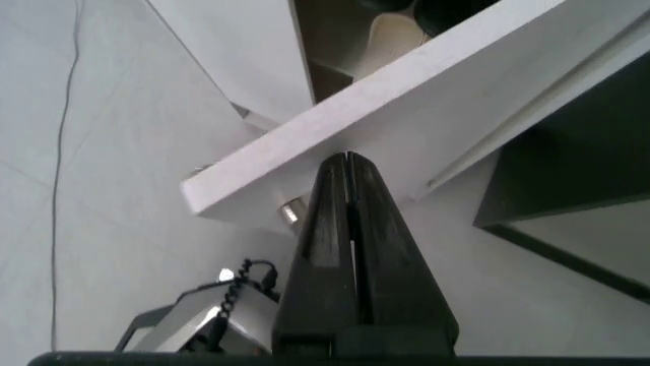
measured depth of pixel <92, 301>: 97 centimetres.
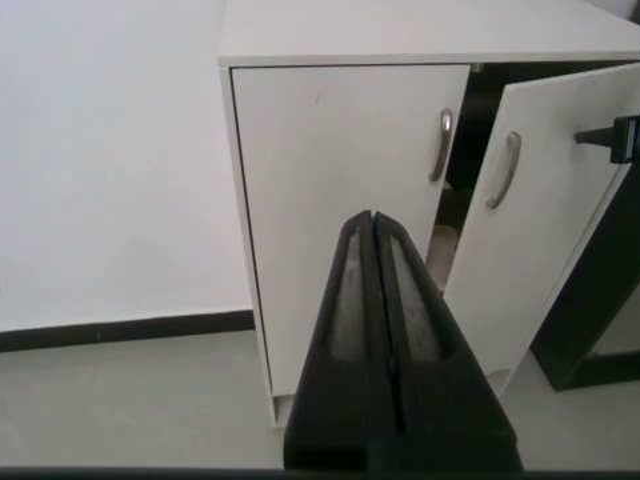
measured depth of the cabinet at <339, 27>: 46 centimetres.
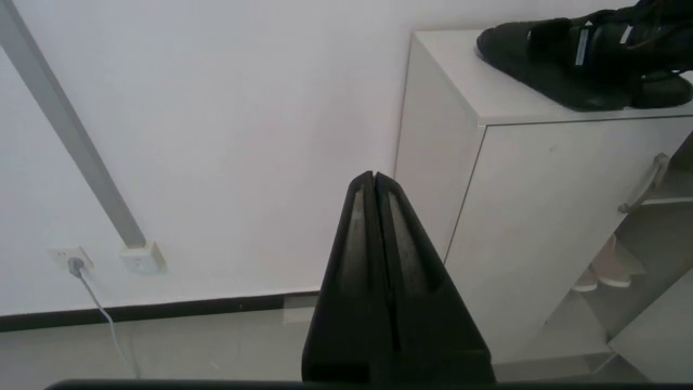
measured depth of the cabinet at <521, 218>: 43 centimetres.
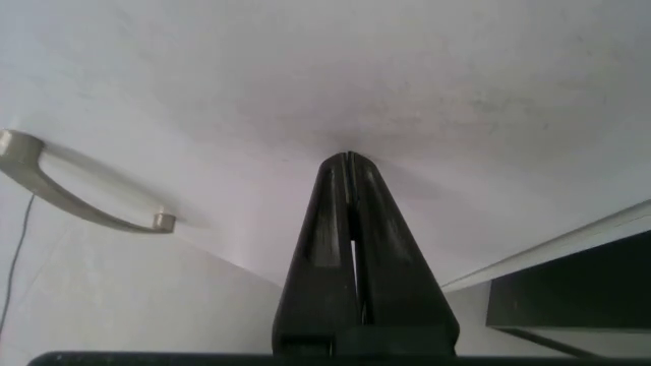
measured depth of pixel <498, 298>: 75 centimetres.
